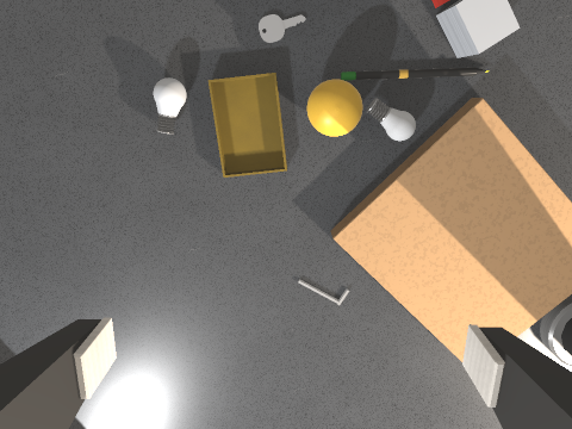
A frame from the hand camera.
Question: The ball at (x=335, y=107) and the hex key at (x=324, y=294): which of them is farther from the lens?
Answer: hex key

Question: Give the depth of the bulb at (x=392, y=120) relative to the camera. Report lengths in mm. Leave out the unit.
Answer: 396

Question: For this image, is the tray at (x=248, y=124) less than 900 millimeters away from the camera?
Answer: Yes

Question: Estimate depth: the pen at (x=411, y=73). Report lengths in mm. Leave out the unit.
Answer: 400

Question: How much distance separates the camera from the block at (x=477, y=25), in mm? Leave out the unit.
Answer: 349

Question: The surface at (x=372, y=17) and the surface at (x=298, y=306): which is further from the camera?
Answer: surface at (x=298, y=306)

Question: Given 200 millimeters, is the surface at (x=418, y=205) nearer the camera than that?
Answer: No

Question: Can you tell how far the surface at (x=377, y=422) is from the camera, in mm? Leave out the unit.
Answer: 521

